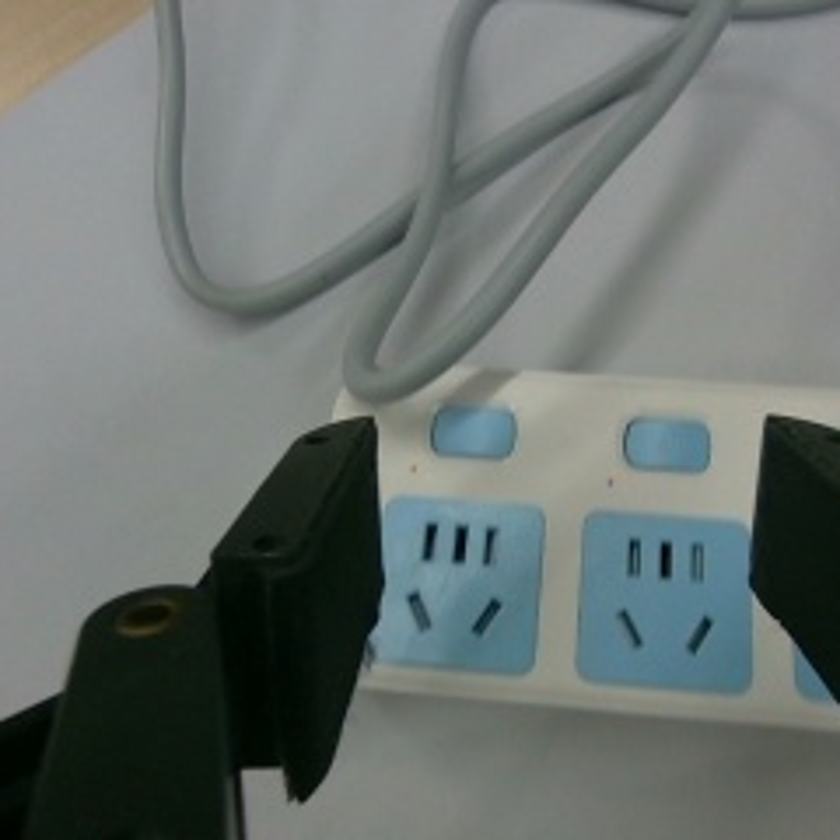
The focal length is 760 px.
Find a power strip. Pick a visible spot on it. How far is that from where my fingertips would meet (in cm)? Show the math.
Where the fingertips would meet: pixel (572, 470), depth ~ 11.4 cm
Power strip: pixel (565, 481), depth ~ 16.4 cm
Forward = object depth - fingertip depth = 16.4 - 11.4 = 5.0 cm
Right of the fingertips ~ 0.3 cm
Down from the fingertips ~ 0.6 cm
Distance = sqrt(forward**2 + right**2 + down**2) = sqrt(5.0**2 + 0.3**2 + 0.6**2) = 5.0 cm
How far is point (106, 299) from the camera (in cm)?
21.7
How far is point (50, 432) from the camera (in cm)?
20.4
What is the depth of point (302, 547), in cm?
7.1
